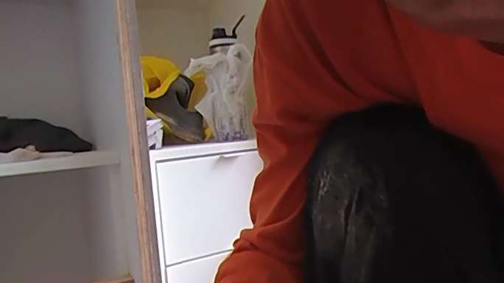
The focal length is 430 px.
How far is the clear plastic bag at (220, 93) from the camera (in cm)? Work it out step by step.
Edge pixels: (232, 44), (231, 141)
Actual span ≈ 22.5 cm
Span in pixels = √((232 - 231)² + (141 - 44)²) = 97 px
Distance from the camera = focal length × actual span / span in pixels = 430 × 22.5 / 97 = 99.7 cm
